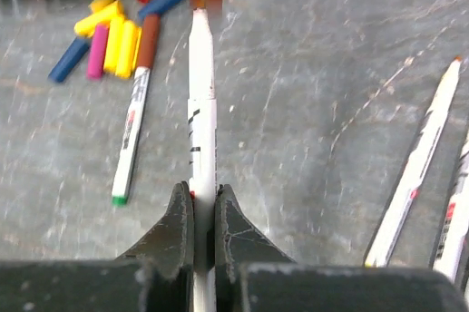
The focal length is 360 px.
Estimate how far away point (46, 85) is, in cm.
29.6
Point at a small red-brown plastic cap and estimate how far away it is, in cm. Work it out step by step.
Pixel: (150, 30)
Endpoints: (144, 67), (153, 14)
Size in the image = sqrt((153 - 144)^2 + (67 - 14)^2) = 54 px
Actual size: about 4.1 cm
Distance from the camera = focal length * actual size / size in the image = 360 * 4.1 / 54 = 27.3 cm
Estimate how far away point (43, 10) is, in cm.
31.4
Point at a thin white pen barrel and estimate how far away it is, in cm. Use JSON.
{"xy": [460, 205], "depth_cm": 17.7}
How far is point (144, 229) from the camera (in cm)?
24.2
